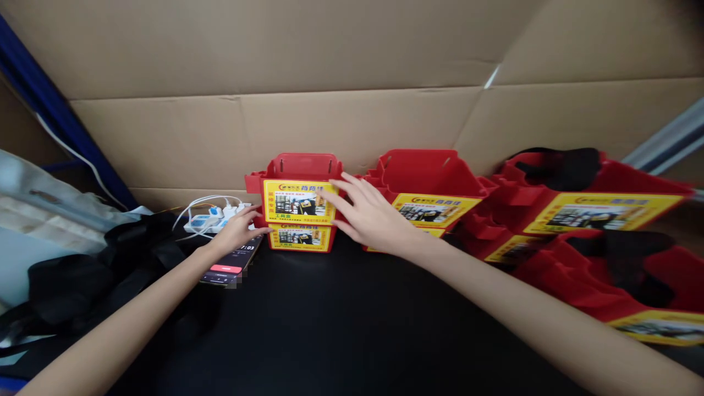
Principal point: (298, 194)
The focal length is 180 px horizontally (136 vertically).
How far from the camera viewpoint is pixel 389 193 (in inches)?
11.43

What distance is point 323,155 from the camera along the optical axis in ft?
1.22

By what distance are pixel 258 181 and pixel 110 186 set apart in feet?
1.59

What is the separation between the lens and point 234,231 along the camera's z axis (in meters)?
0.30

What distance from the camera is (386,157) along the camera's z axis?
0.34 metres

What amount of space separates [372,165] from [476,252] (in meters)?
0.33

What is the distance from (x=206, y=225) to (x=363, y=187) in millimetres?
409

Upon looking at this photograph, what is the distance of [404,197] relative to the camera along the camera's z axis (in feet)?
0.93

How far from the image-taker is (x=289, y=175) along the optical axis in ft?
1.30

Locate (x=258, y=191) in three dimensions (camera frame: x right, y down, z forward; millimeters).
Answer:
(-72, -6, 316)

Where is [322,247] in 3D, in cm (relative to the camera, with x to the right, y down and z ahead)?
(5.2, 15.6, 38.6)

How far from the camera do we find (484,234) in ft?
1.15

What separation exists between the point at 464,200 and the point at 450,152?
0.423ft

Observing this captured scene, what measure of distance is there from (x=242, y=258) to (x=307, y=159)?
1.039ft

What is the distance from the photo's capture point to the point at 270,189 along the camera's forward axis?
30.0 cm

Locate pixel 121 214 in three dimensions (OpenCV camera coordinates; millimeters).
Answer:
(-393, 61, 391)

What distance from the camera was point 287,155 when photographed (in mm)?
375
